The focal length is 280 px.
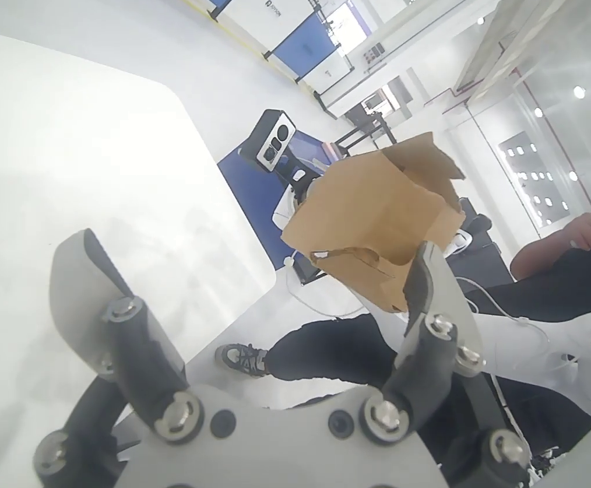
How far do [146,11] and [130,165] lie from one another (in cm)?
258.7

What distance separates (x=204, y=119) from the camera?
2.13 meters

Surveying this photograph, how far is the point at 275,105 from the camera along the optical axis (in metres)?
3.73

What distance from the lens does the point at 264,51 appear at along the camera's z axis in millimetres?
4191

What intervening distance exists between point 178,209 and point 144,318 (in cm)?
51.3

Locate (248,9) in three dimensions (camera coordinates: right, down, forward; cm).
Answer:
(-61.1, -306.3, 338.5)

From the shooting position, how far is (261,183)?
0.83m

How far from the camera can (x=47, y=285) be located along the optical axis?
31.0 centimetres

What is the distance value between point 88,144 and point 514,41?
7.41m

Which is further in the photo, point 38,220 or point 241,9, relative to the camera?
point 241,9

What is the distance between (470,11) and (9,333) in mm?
6510

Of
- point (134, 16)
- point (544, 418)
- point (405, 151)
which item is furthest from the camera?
point (134, 16)

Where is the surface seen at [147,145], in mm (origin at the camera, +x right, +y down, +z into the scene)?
(-303, -201, 545)

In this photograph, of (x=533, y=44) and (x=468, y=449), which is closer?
(x=468, y=449)

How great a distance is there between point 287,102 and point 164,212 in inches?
169.05

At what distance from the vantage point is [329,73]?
5.29 m

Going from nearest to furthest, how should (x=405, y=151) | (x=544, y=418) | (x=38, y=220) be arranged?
(x=405, y=151)
(x=38, y=220)
(x=544, y=418)

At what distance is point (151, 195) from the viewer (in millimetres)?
500

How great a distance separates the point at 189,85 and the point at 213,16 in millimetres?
1782

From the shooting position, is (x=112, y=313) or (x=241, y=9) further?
(x=241, y=9)

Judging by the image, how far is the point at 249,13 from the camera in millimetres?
3436

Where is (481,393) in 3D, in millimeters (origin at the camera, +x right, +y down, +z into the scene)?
(52, 42, 78)

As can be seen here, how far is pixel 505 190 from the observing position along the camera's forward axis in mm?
6144
